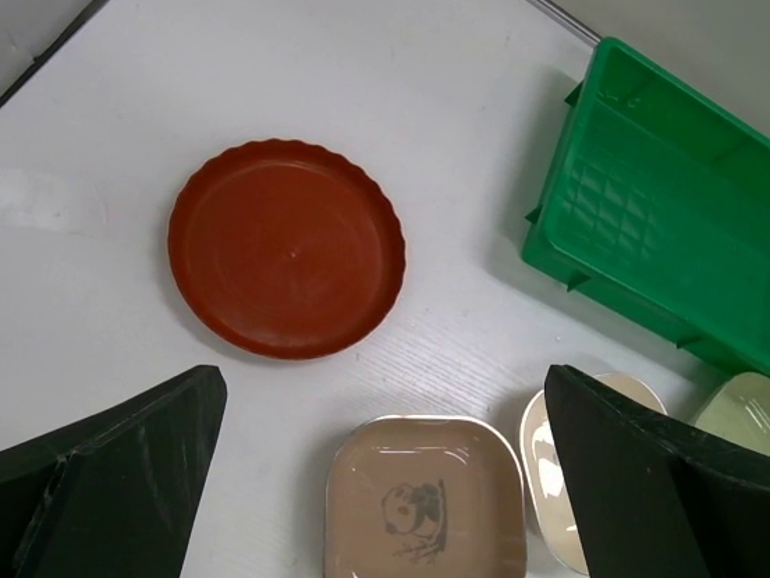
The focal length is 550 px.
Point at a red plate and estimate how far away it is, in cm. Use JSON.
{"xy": [290, 248], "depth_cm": 41.2}
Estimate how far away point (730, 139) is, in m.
0.549
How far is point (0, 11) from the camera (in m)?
0.390
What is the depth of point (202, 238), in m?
0.392
